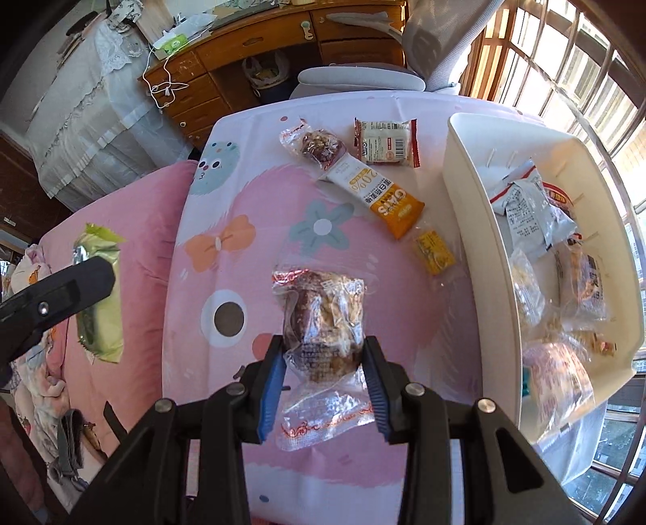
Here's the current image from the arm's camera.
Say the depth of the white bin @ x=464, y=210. ~21.7 cm
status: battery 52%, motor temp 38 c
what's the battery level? 52%
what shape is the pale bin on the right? it's a long rectangle with rounded corners.
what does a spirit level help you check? it shows whether a surface is perfectly horizontal or vertical.
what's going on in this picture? a black gripper is reaching over a pink cartoon-print surface with snack packets on it, next to a pale bin holding more packets.
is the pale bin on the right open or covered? open at the top
